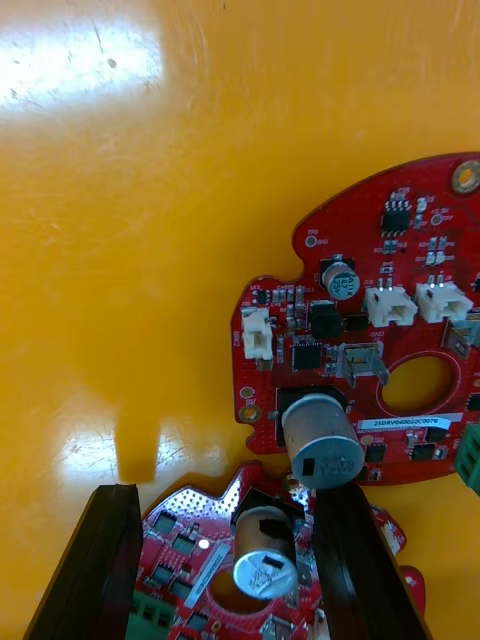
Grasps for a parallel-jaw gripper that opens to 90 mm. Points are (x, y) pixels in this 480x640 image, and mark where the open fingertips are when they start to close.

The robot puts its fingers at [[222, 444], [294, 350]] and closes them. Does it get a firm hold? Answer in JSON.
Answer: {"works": false, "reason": "slips"}

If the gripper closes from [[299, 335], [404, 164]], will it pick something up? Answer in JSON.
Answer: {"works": false, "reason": "misses"}

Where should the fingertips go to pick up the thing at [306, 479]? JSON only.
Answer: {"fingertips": [[241, 444], [395, 401]]}

